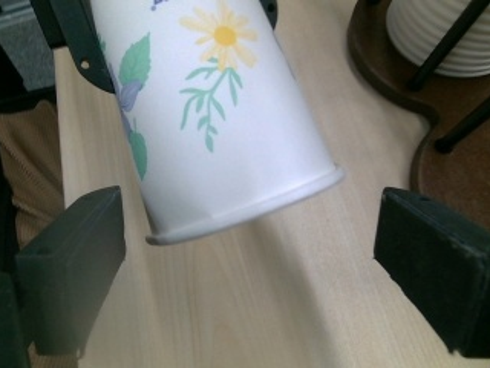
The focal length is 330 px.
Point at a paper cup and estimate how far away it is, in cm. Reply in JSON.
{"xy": [233, 157], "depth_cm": 7.7}
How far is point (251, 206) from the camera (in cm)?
7.5
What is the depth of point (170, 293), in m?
0.164
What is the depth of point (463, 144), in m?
0.166
